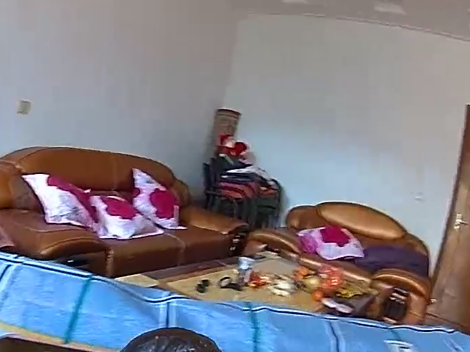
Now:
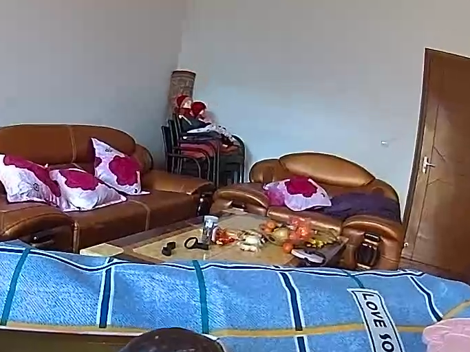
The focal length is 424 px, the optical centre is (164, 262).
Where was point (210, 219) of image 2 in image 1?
[244, 261]
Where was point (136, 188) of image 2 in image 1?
[173, 222]
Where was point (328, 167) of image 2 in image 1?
[362, 218]
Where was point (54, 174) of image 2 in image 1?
[94, 200]
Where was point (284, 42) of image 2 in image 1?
[329, 89]
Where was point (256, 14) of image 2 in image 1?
[304, 59]
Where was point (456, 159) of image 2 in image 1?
out of view
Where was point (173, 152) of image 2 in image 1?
[211, 189]
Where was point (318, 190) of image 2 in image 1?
[352, 240]
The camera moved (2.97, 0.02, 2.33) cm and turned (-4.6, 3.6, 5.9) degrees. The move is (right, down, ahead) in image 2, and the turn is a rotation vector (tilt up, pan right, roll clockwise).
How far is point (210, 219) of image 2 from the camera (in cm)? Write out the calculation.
In image 1: (244, 261)
Lens distortion: small
Without the rotation = (244, 261) rotated by (4.6, -3.6, -5.9) degrees = (215, 220)
Disparity in x = 215 - 210 = 5 px, too small to triangulate
Depth ≈ 182.1 cm
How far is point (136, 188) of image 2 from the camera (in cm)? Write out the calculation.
In image 1: (173, 222)
Lens distortion: small
Without the rotation = (173, 222) rotated by (4.6, -3.6, -5.9) degrees = (140, 188)
Disparity in x = 140 - 136 = 4 px, too small to triangulate
Depth ≈ 308.6 cm
